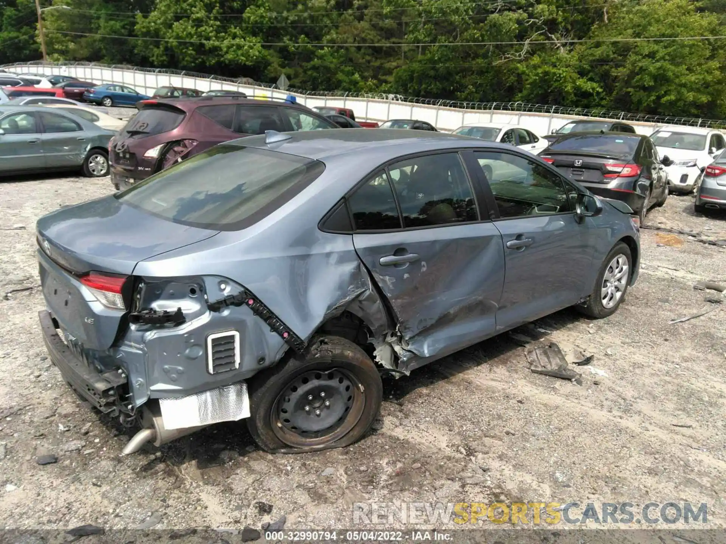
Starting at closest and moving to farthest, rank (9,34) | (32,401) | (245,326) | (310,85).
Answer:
(245,326), (32,401), (310,85), (9,34)

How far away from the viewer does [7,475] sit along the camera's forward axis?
2.91 metres

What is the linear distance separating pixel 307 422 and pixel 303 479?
12.4 inches

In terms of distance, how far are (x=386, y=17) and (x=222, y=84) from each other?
55.6 feet

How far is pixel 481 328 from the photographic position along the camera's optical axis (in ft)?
12.6

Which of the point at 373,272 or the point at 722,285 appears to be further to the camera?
the point at 722,285

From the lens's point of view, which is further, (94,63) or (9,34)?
(9,34)

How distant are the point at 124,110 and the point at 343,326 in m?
32.9

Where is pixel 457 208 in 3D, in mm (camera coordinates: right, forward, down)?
(638, 3672, -426)

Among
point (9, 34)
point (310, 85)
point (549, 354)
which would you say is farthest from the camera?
point (9, 34)

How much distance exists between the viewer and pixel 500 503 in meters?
2.87

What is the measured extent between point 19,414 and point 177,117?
568cm

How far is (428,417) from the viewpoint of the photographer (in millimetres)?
3605

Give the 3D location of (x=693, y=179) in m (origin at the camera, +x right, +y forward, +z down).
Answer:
(8.11, 13.38, -2.27)

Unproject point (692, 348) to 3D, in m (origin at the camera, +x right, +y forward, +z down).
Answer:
(2.92, 4.82, 0.68)

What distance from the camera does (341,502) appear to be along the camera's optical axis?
2818 millimetres

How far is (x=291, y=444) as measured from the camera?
3104 mm

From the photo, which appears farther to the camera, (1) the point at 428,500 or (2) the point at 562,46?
(2) the point at 562,46

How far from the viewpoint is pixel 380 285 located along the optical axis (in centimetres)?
318

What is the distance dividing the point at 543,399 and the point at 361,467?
1531 mm

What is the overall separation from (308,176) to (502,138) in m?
10.9

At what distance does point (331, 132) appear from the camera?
4070mm

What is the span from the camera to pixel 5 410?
3.44 m
